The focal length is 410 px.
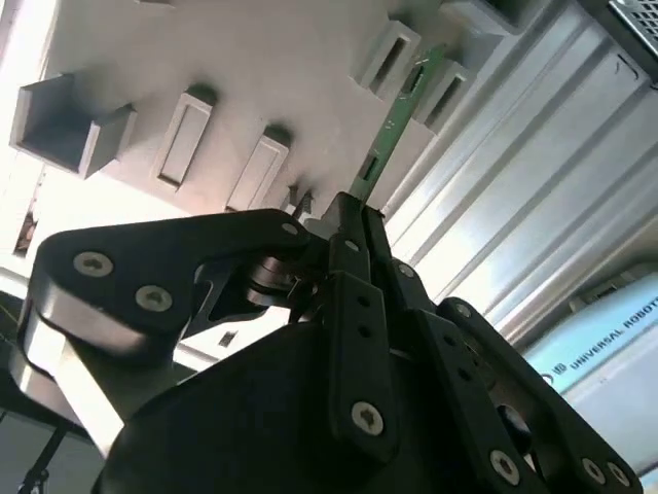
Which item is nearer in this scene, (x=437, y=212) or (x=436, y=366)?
(x=436, y=366)

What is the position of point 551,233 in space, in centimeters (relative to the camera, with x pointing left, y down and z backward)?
(-16.0, -0.8, -28.8)

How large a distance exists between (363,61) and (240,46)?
0.220 feet

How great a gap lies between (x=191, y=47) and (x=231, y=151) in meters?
0.059

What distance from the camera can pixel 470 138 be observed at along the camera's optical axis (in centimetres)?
25.3

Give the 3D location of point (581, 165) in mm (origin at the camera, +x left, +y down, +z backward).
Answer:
(-166, -51, -263)

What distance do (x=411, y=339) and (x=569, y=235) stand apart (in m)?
0.245

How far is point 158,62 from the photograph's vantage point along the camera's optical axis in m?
0.219

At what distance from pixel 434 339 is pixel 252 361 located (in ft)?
0.139

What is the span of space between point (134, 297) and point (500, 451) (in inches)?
2.73

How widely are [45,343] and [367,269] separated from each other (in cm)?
7.7

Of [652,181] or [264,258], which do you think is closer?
[264,258]

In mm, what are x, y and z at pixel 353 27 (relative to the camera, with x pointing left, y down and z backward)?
(-14, -115, -214)

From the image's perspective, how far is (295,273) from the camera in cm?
11.3

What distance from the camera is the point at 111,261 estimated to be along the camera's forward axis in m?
0.077

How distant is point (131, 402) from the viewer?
0.066 meters

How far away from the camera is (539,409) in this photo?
0.094 m

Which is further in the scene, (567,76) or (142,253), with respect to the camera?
(567,76)

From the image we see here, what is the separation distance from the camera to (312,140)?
244 millimetres

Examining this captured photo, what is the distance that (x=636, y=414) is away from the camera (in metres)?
0.347

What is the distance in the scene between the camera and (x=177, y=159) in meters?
0.238

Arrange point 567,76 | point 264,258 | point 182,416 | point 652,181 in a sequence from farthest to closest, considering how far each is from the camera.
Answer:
point 652,181
point 567,76
point 264,258
point 182,416

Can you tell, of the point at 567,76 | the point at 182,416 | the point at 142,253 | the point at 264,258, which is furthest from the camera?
the point at 567,76
